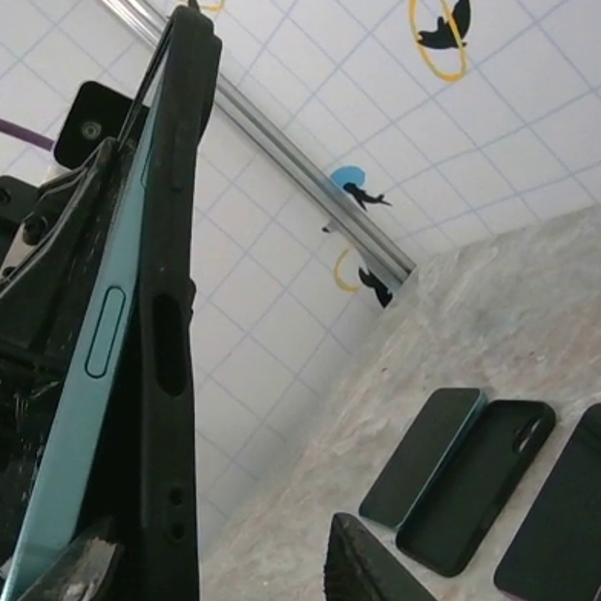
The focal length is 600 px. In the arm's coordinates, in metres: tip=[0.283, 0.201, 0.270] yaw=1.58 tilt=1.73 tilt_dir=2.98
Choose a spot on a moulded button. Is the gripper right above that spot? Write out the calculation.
Moulded button: at (100, 353)
Spot straight below the gripper: (225, 546)
Offset right in the image ≈ 0.008 m, ignoring height (the point only appears left of the landing spot because of the viewpoint)
Offset up in the image ≈ 0.007 m
Image right, in the arm's axes = (cos(yaw), sin(yaw)) = (cos(1.58), sin(1.58)) = (-0.009, 1.000)
Image up, in the arm's axes = (-sin(yaw), cos(yaw)) = (-1.000, -0.009)
Move = offset right × image right + offset up × image up = 0.008 × (-0.009, 1.000) + 0.007 × (-1.000, -0.009) = (-0.007, 0.008) m
Target = tip + move = (0.283, 0.201) + (-0.007, 0.008) = (0.276, 0.209) m
Distance to move = √((-0.007)² + 0.008²) = 0.011 m
Lined up (within 0.02 m)? 0.011 < 0.02, so yes
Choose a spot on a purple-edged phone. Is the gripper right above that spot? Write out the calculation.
Purple-edged phone: at (566, 549)
Spot straight below the gripper: (225, 546)
Offset right in the image ≈ 0.026 m
Offset up in the image ≈ 0.230 m
Image right, in the arm's axes = (cos(yaw), sin(yaw)) = (cos(1.58), sin(1.58)) = (-0.009, 1.000)
Image up, in the arm's axes = (-sin(yaw), cos(yaw)) = (-1.000, -0.009)
Move = offset right × image right + offset up × image up = 0.026 × (-0.009, 1.000) + 0.230 × (-1.000, -0.009) = (-0.230, 0.024) m
Target = tip + move = (0.283, 0.201) + (-0.230, 0.024) = (0.053, 0.225) m
Distance to move = √((-0.230)² + 0.024²) = 0.231 m
Lined up (within 0.02 m)? 0.231 ≥ 0.02, so no
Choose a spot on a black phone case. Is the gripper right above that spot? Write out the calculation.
Black phone case: at (446, 525)
Spot straight below the gripper: (225, 546)
Offset right in the image ≈ -0.024 m, ignoring height (the point only appears right of the landing spot because of the viewpoint)
Offset up in the image ≈ 0.319 m
Image right, in the arm's axes = (cos(yaw), sin(yaw)) = (cos(1.58), sin(1.58)) = (-0.009, 1.000)
Image up, in the arm's axes = (-sin(yaw), cos(yaw)) = (-1.000, -0.009)
Move = offset right × image right + offset up × image up = -0.024 × (-0.009, 1.000) + 0.319 × (-1.000, -0.009) = (-0.319, -0.027) m
Target = tip + move = (0.283, 0.201) + (-0.319, -0.027) = (-0.036, 0.174) m
Distance to move = √((-0.319)² + (-0.027)²) = 0.320 m
Lined up (within 0.02 m)? 0.320 ≥ 0.02, so no
